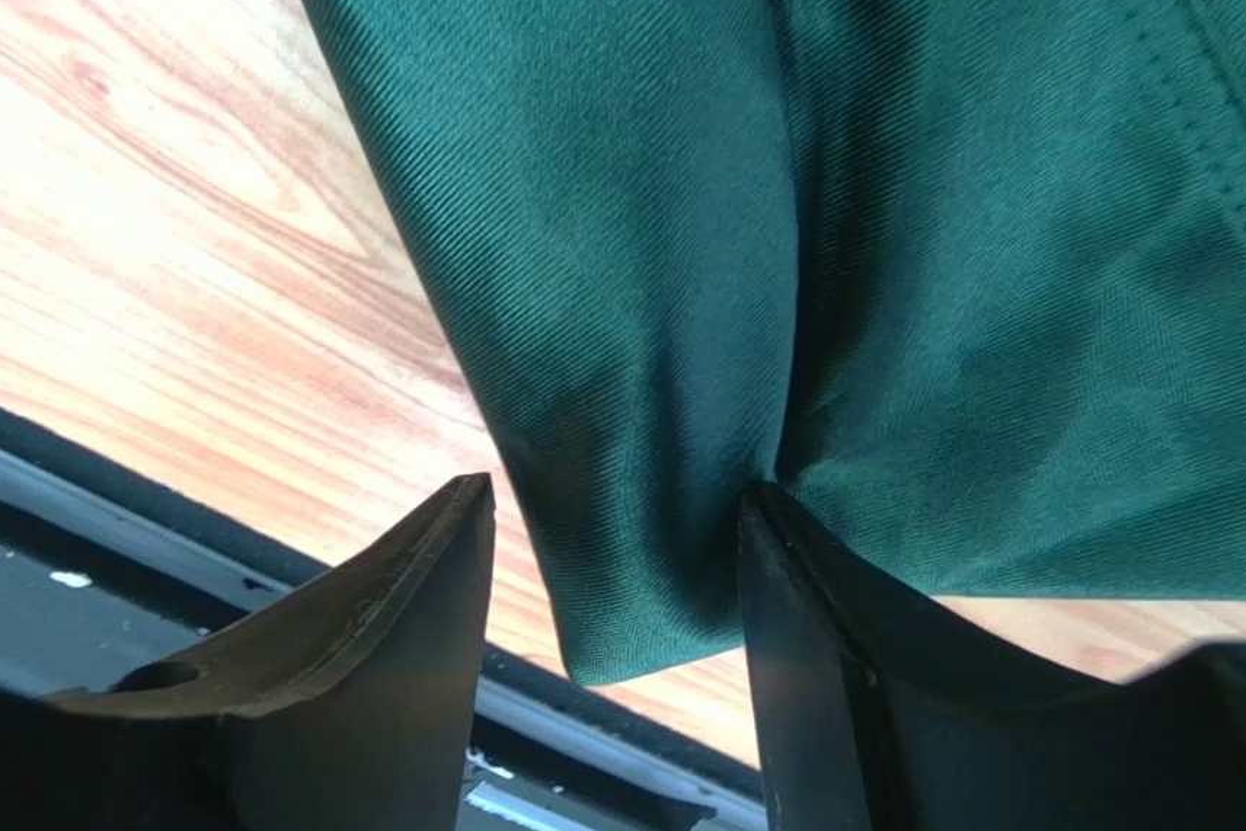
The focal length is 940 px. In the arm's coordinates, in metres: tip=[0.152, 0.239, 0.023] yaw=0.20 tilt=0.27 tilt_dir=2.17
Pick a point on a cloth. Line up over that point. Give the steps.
Cloth: at (971, 197)
Where the gripper would land: (610, 496)
Gap right in the image ≈ 0.047 m
Gap up in the image ≈ 0.050 m
Image right, in the arm's axes = (cos(yaw), sin(yaw)) = (cos(0.20), sin(0.20)) = (0.980, 0.199)
Image up, in the arm's axes = (-sin(yaw), cos(yaw)) = (-0.199, 0.980)
Move = gap right · image right + gap up · image up = 0.047 · (0.980, 0.199) + 0.050 · (-0.199, 0.980) = (0.036, 0.058) m
Goal = tip + move = (0.152, 0.239) + (0.036, 0.058) = (0.188, 0.297) m
Distance to move = √(0.036² + 0.058²) = 0.068 m
Lined up to begin with (within 0.02 m)? 0.068 ≥ 0.02, so no
